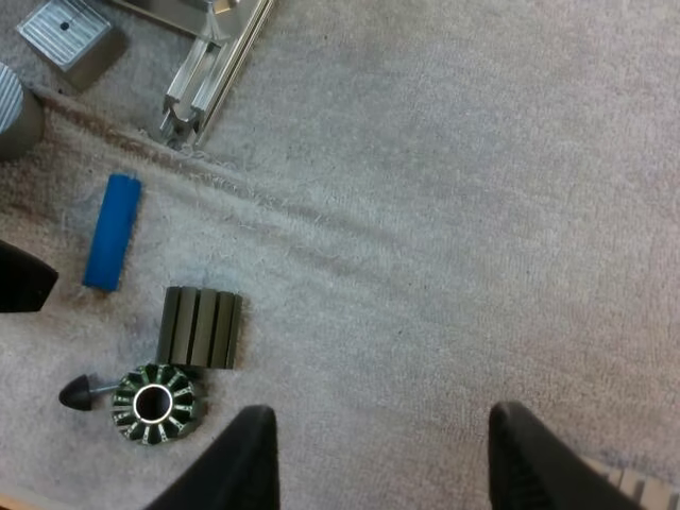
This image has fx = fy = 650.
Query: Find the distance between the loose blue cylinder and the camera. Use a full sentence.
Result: The camera sees the loose blue cylinder at a depth of 35.8 cm.
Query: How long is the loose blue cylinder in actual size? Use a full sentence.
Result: Taking its longest dimension, the loose blue cylinder measures about 6.6 cm.
